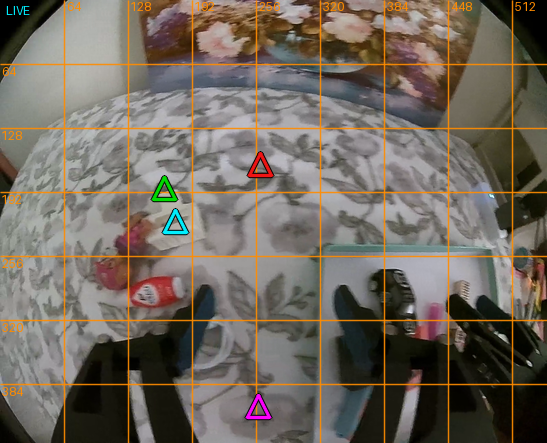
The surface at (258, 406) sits 14.4 cm from the camera.
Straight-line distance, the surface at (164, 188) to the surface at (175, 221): 7.1 cm.
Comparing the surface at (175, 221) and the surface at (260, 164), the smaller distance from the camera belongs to the surface at (175, 221).
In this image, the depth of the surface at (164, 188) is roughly 21.9 cm.
